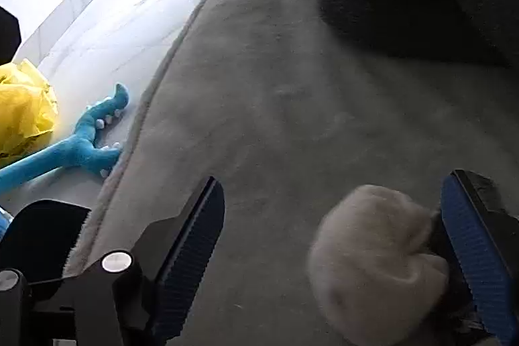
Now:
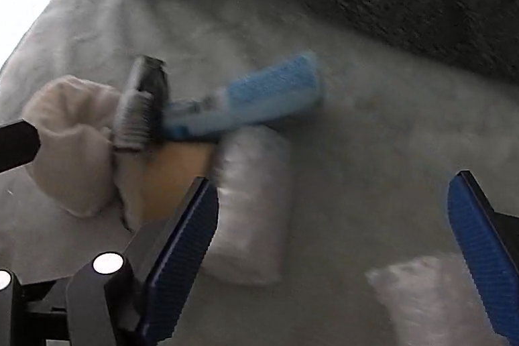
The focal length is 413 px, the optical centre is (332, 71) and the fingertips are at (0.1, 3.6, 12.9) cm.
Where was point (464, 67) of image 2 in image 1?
out of view
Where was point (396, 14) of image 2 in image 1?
out of view
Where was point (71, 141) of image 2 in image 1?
[416, 288]
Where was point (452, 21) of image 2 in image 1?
out of view
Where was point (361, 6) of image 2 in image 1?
out of view
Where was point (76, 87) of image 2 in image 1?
[395, 206]
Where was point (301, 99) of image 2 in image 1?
out of view
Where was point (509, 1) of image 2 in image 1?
out of view
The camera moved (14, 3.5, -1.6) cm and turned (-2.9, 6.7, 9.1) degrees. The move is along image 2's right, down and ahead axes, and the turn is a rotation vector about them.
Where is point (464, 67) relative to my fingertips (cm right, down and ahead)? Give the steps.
Match in image 1: out of view, so can't triangulate
Estimated depth: about 23.6 cm
Right of the camera: about 7.8 cm
Down from the camera: about -0.2 cm
Offset = (right, down, depth) - fingertips = (7.8, -0.2, 23.6) - (0.1, 3.6, 12.9) = (7.7, -3.8, 10.7) cm
Is that point where the fingertips would close? no
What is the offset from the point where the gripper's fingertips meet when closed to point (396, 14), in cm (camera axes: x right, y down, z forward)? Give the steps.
Match in image 1: out of view, so can't triangulate
Estimated depth: about 23.5 cm
Right of the camera = (x - centre x) * depth / focal length = (396 - 332) * 23.5 / 413 = 3.6 cm
Down from the camera = (y - centre y) * depth / focal length = (14 - 71) * 23.5 / 413 = -3.2 cm
Offset = (right, down, depth) - fingertips = (3.6, -3.2, 23.5) - (0.1, 3.6, 12.9) = (3.5, -6.8, 10.6) cm
Is that point where the fingertips would close? no
